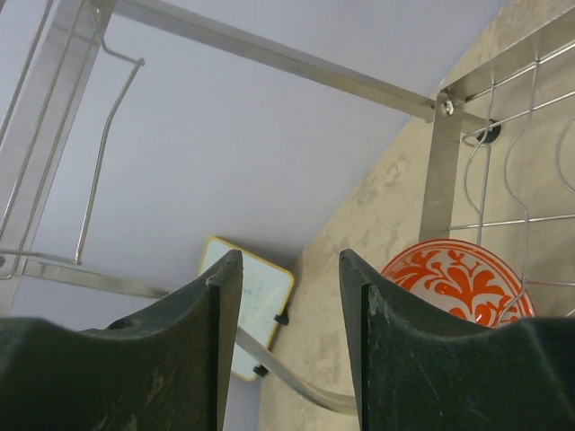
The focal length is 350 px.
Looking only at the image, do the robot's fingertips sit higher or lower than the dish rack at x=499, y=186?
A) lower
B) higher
A
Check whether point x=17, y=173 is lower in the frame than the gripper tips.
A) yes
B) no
B
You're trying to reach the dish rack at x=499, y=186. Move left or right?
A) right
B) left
A
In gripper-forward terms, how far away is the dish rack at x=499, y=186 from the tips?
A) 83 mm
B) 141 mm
B
